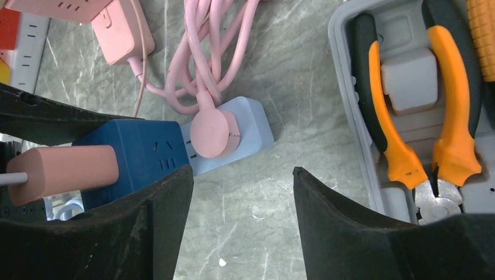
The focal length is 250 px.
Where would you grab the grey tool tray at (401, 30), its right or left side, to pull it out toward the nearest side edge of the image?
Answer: Right.
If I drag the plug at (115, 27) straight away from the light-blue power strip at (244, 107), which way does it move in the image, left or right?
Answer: Left.
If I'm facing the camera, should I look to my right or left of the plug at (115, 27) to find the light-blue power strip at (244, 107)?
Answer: Left.
